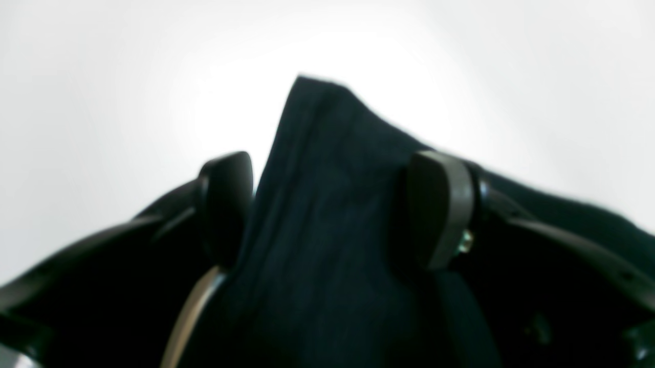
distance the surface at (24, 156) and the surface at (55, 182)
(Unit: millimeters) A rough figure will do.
17
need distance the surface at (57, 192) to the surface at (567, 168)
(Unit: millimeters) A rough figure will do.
236
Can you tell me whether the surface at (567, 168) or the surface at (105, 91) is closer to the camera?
surface at (105, 91)
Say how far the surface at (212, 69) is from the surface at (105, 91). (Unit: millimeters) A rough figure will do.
46
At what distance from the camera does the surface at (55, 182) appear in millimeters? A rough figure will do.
109
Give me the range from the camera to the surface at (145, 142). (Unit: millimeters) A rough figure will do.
118
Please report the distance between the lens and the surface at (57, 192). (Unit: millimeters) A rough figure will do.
108
